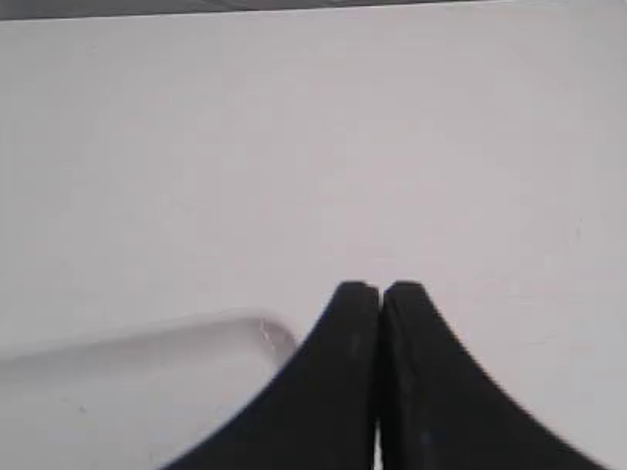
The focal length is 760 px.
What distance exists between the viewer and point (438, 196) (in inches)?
17.75

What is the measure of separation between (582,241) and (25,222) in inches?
12.45

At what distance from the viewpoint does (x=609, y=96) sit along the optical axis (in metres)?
0.527

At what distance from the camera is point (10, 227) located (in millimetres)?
457

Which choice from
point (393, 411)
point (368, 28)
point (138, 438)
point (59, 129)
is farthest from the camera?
point (368, 28)

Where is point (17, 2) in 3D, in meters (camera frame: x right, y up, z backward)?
(-0.299, 0.237, -0.788)

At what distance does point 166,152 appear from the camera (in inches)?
20.01

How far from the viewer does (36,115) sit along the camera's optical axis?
559 millimetres

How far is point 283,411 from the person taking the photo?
80 mm

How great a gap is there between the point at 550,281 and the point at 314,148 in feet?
0.606

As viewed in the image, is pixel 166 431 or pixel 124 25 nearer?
pixel 166 431

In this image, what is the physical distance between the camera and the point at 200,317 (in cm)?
38.7

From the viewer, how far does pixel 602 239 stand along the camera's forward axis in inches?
16.11

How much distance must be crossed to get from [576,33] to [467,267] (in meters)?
0.313

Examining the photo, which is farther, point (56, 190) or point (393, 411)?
point (56, 190)

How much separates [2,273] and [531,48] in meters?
0.414

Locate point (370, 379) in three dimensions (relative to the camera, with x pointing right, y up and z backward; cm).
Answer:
(0.7, -1.7, -9.1)

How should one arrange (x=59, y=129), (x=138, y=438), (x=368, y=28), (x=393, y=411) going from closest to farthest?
(x=393, y=411) → (x=138, y=438) → (x=59, y=129) → (x=368, y=28)

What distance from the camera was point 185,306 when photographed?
394 millimetres

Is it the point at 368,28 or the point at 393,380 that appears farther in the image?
the point at 368,28

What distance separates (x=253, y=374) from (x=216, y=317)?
42 millimetres

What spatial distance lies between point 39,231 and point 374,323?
387 millimetres

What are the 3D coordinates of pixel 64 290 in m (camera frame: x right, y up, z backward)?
(-0.127, -0.028, -0.411)
